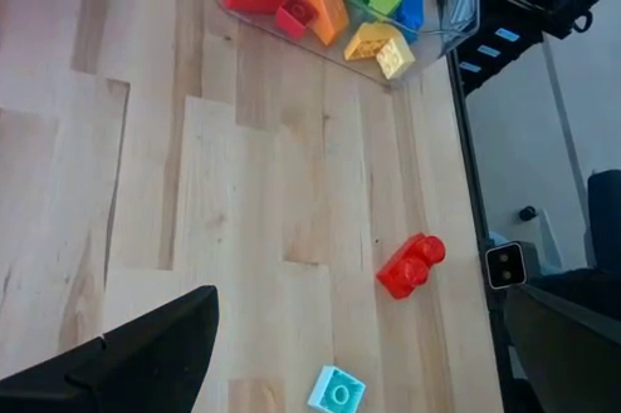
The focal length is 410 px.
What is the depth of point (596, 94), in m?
2.406
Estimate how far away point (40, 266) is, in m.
0.268
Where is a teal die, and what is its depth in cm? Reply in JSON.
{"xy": [338, 391], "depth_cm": 31.7}
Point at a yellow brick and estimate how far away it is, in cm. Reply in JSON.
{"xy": [394, 57], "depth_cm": 44.5}
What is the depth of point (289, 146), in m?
0.384
